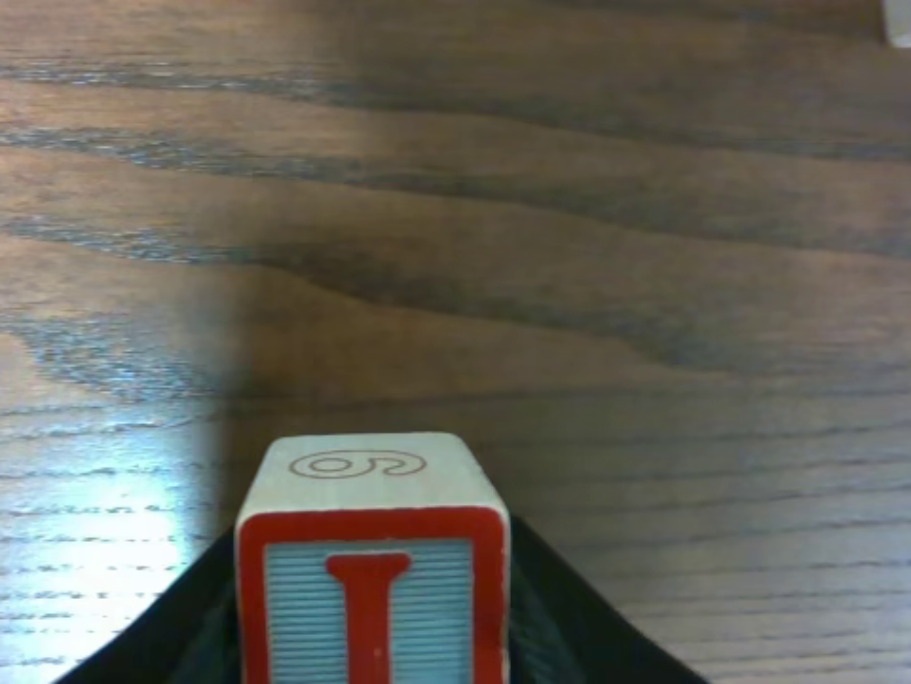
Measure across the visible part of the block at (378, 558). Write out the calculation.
Actual size: about 2.9 cm
Opposite edges: (238, 558), (507, 558)
Size in pixels = 507 - 238 = 269 px
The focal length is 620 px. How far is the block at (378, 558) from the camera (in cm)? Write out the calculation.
Depth = focal length * actual size / size in pixels = 620 * 2.9 / 269 = 6.7 cm
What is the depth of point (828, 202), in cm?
9.4
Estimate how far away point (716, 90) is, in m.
0.092
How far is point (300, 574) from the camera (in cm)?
6.7
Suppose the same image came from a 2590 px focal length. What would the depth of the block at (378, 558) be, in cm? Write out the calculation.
Depth = focal length * actual size / size in pixels = 2590 * 2.9 / 269 = 27.9 cm
